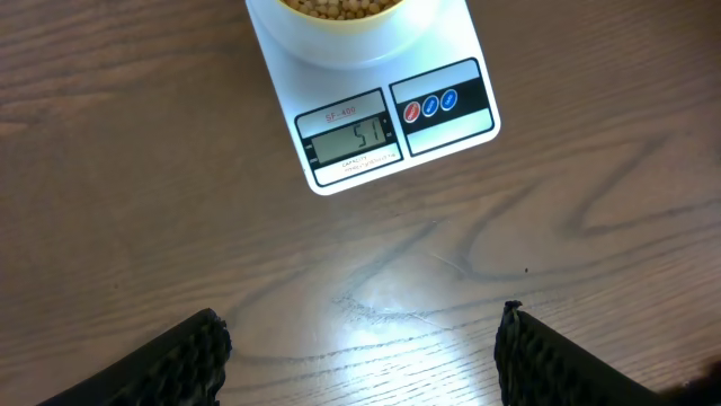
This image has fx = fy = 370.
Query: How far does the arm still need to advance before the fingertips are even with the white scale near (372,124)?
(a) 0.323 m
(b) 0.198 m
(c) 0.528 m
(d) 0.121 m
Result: (b) 0.198 m
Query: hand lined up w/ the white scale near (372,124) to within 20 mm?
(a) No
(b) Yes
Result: (b) Yes
